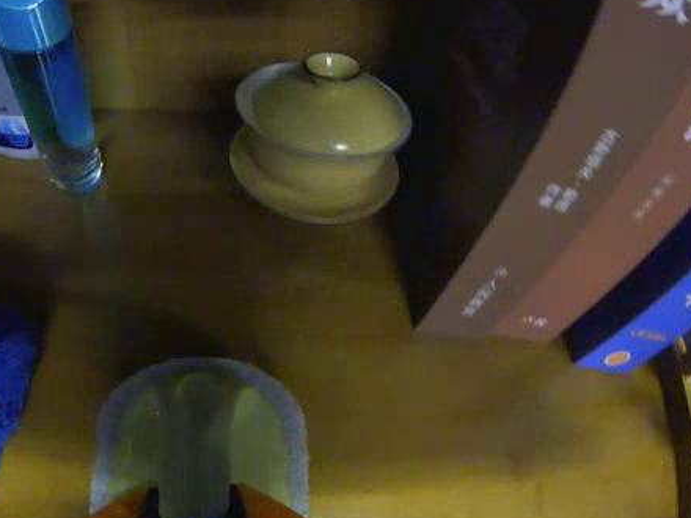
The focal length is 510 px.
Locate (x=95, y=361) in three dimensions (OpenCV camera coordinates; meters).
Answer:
(-0.102, 0.049, 0.190)

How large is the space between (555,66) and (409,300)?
0.146 meters

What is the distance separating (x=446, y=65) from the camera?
21.4 centimetres

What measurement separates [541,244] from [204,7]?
8.24 inches

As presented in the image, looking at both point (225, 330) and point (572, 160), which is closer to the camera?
point (572, 160)

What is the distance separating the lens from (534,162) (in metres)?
0.143

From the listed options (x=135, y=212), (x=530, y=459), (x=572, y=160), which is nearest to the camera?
(x=572, y=160)

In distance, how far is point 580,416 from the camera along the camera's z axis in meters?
0.222

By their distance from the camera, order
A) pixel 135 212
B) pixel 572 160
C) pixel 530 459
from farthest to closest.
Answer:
pixel 135 212 → pixel 530 459 → pixel 572 160

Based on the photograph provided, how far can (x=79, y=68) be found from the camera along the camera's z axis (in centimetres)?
19.6

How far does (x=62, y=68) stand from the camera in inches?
7.21

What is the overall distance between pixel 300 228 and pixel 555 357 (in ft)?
0.487

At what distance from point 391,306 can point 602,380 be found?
123mm

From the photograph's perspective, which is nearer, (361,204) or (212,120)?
(361,204)

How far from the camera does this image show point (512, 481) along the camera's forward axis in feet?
0.642

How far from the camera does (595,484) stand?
0.201 m

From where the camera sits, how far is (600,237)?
171 millimetres

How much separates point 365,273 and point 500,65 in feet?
0.421

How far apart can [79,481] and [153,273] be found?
0.112 m

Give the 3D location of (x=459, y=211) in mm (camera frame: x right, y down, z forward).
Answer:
(45, -21, 197)

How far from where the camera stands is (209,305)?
22.0 centimetres

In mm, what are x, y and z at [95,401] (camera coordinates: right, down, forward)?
(-97, 66, 179)

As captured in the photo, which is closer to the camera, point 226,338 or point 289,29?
point 226,338
